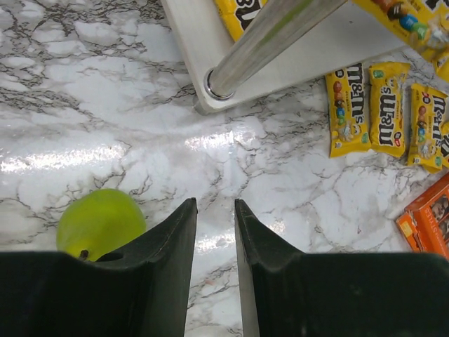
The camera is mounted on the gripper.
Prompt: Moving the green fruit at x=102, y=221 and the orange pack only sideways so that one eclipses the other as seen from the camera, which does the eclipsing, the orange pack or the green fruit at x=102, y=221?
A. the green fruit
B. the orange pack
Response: A. the green fruit

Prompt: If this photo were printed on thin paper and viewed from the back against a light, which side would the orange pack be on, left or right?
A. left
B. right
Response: A. left

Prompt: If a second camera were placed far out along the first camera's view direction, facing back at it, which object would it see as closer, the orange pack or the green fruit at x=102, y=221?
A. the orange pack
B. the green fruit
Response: A. the orange pack

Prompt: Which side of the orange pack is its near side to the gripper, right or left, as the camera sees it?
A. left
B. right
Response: A. left

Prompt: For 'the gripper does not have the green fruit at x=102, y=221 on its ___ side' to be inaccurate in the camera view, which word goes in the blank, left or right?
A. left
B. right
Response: A. left

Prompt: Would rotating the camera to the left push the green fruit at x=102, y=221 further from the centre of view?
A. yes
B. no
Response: B. no

